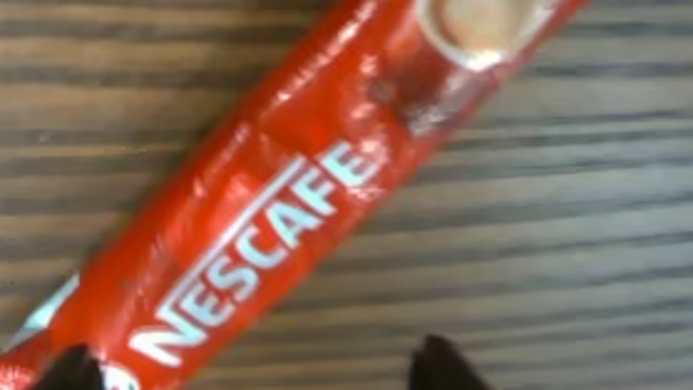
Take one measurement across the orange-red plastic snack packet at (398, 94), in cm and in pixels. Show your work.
True size: about 2.3 cm
Opposite edges: (325, 17), (442, 140)
Apparent size = sqrt((442 - 325)^2 + (140 - 17)^2) = 170 px
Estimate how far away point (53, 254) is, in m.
0.13
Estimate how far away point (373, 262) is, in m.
0.14
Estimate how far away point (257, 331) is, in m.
0.14
